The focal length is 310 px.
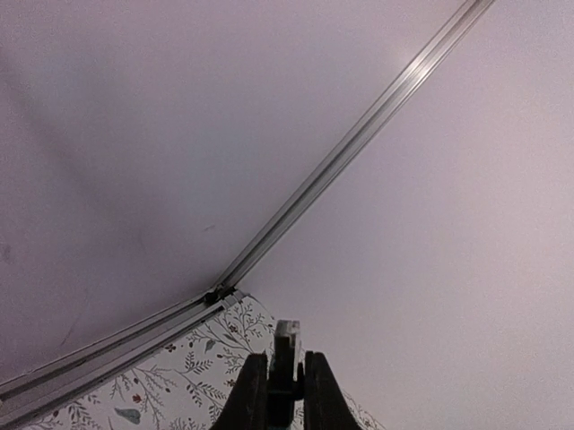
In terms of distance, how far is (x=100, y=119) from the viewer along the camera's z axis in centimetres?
12.8

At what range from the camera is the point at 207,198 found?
0.287 metres

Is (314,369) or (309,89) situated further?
(309,89)

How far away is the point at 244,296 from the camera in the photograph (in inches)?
23.66

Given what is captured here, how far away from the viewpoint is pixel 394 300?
0.493 meters

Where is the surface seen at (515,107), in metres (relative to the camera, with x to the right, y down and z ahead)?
(0.370, -0.165, 0.374)

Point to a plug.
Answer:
[287, 344]

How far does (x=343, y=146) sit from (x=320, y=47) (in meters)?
0.264

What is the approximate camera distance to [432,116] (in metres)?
0.435

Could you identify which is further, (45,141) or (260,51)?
(260,51)

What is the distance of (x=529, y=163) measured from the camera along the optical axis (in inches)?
14.78

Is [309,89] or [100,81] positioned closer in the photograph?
[100,81]

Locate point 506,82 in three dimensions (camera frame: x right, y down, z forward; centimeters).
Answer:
(35.9, -20.7, 37.5)

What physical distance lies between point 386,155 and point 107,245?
1.375 feet

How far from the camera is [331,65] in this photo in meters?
0.250

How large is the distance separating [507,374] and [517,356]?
0.041 meters

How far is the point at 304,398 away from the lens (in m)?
0.067

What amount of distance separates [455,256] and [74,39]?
527mm
